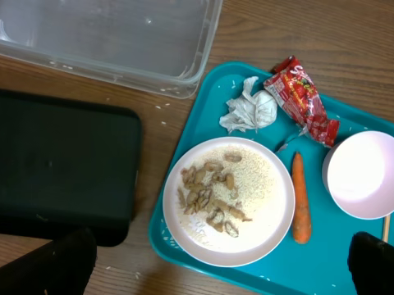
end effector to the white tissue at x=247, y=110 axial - 27 centimetres
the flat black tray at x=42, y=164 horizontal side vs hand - Left
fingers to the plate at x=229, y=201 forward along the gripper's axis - 24 centimetres
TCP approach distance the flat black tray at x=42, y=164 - 26 centimetres
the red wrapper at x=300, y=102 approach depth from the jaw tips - 28 centimetres
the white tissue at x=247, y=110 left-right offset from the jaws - Right 3 centimetres
